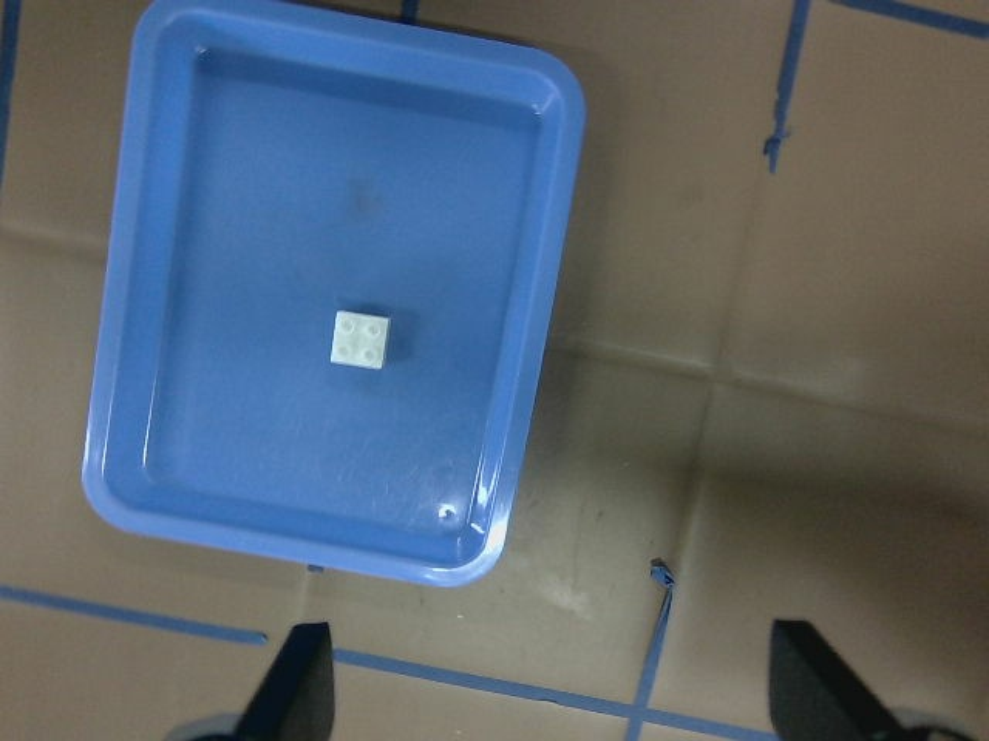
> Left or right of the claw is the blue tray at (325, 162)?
Left
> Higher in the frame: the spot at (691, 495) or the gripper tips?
The spot at (691, 495)
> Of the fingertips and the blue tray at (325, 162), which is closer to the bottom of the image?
The fingertips
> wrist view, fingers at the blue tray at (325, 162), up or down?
Up
